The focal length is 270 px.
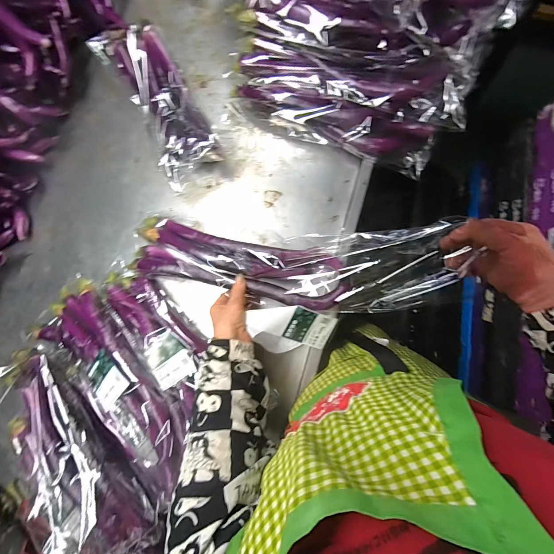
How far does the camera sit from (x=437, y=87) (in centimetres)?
42.3

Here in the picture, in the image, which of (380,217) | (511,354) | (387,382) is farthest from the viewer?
(380,217)

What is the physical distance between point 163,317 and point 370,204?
79.7 cm

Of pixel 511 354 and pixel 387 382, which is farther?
pixel 511 354

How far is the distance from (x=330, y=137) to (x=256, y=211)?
196 mm

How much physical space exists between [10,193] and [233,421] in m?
0.616

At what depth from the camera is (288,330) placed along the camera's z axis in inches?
17.35

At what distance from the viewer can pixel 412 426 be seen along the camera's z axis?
0.218m

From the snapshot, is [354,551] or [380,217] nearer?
[354,551]

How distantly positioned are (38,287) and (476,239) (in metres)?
0.765

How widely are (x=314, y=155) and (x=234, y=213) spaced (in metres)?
0.194

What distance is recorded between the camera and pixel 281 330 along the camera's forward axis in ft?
1.441

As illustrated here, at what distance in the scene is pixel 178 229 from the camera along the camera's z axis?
1.643 feet

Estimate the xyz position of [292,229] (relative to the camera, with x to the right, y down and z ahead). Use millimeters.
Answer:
(29, -90, 515)

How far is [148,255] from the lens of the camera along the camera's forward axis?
19.58 inches

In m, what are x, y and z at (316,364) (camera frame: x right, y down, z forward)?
(0.068, 0.152, 0.470)

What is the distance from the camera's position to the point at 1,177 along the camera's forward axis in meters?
0.526

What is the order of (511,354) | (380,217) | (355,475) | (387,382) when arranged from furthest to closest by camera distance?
(380,217), (511,354), (387,382), (355,475)

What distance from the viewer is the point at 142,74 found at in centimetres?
51.5

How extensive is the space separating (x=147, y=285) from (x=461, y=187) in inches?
35.01

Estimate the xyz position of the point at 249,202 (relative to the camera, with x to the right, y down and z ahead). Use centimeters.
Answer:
(-5.4, -14.7, 53.5)

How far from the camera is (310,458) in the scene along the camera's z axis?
0.213m

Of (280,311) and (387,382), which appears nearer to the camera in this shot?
(387,382)
